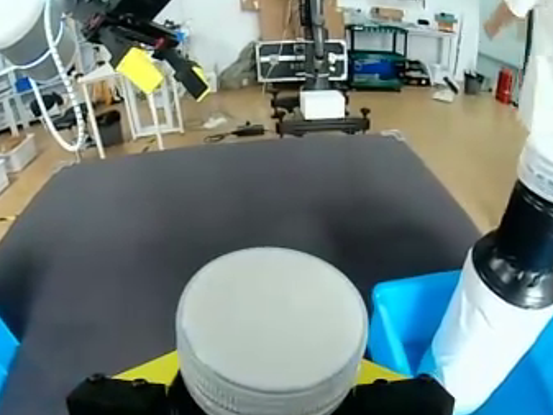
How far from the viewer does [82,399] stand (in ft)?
0.23

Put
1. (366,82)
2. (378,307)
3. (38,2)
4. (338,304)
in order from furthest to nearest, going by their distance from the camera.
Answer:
(366,82), (38,2), (378,307), (338,304)

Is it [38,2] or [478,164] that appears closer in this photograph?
[38,2]

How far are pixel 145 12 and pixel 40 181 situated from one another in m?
2.55

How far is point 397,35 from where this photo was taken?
3.58 metres

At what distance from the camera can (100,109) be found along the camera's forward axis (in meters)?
3.38

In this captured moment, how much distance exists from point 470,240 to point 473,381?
0.789ft

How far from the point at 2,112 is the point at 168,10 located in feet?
8.41

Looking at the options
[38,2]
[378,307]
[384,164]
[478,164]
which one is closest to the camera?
[378,307]

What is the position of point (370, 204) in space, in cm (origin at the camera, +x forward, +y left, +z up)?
(44.5, -12.2, 0.5)

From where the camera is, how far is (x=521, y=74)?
3152mm

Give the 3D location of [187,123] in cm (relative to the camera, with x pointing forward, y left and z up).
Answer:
(292.2, 77.2, 74.0)

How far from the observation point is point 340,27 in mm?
3070

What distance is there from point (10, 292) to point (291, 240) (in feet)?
1.16

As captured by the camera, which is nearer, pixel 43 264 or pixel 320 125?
pixel 43 264

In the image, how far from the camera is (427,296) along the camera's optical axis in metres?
0.24

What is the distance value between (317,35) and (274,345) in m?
2.44

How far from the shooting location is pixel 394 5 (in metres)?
3.60

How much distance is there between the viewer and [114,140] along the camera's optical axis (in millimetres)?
2594

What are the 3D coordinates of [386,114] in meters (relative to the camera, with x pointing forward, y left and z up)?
(2.930, -0.978, 0.847)

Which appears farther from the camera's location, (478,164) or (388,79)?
(388,79)

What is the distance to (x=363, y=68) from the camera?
3.56 m

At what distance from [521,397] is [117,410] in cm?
29.4
